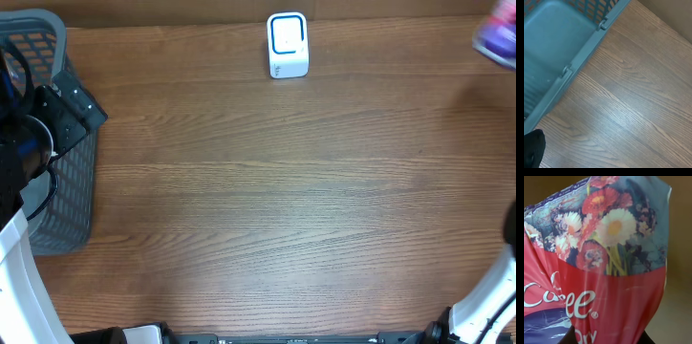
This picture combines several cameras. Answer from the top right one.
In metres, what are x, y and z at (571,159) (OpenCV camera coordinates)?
(-0.109, 0.228, 0.465)

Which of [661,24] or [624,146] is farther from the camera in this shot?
[661,24]

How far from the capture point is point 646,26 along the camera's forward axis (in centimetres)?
59.7

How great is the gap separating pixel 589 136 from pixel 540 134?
1.370ft

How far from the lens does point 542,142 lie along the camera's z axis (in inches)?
3.75

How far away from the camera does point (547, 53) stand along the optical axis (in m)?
0.505

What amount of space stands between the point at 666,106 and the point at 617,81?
0.202 metres

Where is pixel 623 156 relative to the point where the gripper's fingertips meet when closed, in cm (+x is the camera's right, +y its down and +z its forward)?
(4.2, 20.0, 39.2)

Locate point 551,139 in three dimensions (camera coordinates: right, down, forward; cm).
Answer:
(-16.9, 16.6, 46.9)

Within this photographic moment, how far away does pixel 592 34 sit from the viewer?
26.4cm

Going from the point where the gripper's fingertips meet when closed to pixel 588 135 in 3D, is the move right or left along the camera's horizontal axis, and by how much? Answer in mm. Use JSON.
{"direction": "left", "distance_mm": 68}

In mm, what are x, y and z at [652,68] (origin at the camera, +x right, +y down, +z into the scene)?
(170, -59, 564)

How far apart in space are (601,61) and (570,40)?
0.126m

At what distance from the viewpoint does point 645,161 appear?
1.619 ft

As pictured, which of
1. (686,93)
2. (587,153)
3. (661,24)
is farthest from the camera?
(661,24)

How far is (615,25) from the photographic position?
575 mm

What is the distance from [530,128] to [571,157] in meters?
0.298

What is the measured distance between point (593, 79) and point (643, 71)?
0.187 m

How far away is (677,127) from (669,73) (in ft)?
0.674

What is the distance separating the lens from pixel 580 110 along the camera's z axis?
49.6 centimetres

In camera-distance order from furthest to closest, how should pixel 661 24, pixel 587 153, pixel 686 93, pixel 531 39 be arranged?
1. pixel 661 24
2. pixel 686 93
3. pixel 531 39
4. pixel 587 153

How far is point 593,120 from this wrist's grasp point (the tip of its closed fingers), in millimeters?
413

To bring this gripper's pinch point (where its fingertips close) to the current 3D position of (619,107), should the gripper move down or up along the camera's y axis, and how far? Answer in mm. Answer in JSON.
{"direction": "down", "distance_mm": 46}

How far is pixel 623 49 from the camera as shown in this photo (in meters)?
0.562

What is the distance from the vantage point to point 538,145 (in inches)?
3.56

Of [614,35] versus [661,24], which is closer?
[614,35]

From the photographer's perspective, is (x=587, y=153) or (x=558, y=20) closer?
(x=587, y=153)
